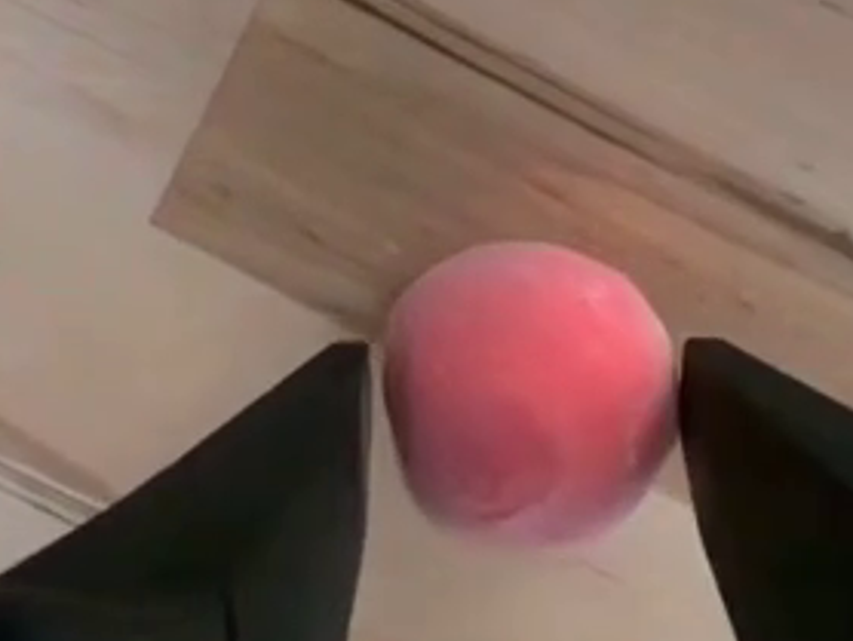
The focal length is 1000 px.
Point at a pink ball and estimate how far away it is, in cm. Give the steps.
Position in the image: (532, 372)
Opposite edges: (529, 243), (529, 541)
Size in the image = 541 − 243 = 298 px
Real size ≈ 3.0 cm
Depth = focal length × real size ÷ size in the image = 1000 × 3.0 ÷ 298 = 10.1 cm
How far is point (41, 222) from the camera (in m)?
0.121
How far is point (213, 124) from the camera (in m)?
0.114
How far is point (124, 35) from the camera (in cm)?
11.0
